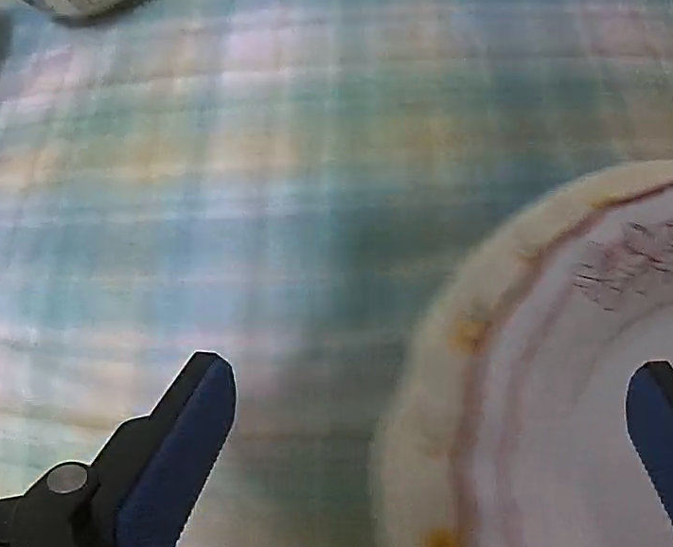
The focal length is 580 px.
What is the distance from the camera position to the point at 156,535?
0.082m

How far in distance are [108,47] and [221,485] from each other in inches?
9.51

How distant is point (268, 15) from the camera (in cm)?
29.1

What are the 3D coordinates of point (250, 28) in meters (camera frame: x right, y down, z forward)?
(-0.049, -0.128, 0.288)

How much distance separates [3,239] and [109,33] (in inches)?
5.35

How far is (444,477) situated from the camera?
14.8cm

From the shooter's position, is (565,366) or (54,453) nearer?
(565,366)

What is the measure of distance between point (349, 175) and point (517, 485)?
0.146 m

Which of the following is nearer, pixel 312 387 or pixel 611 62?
pixel 312 387

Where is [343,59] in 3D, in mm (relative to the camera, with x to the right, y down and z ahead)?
(2, -104, 271)

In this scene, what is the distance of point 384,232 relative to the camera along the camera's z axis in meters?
0.229

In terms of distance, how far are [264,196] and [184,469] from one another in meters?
0.164

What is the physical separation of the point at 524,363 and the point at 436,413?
0.028 metres

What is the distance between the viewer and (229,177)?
25.0 cm

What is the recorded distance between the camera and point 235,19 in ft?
0.961

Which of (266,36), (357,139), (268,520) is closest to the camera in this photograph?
(268,520)

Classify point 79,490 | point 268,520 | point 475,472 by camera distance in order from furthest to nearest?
1. point 268,520
2. point 475,472
3. point 79,490

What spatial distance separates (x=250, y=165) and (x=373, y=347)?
0.099 m

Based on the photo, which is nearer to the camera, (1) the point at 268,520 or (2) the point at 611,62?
(1) the point at 268,520

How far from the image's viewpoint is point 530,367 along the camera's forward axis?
0.155 m

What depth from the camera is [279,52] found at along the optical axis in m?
0.278

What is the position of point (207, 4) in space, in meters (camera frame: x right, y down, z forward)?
(-0.078, -0.150, 0.302)

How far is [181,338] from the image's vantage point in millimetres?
222
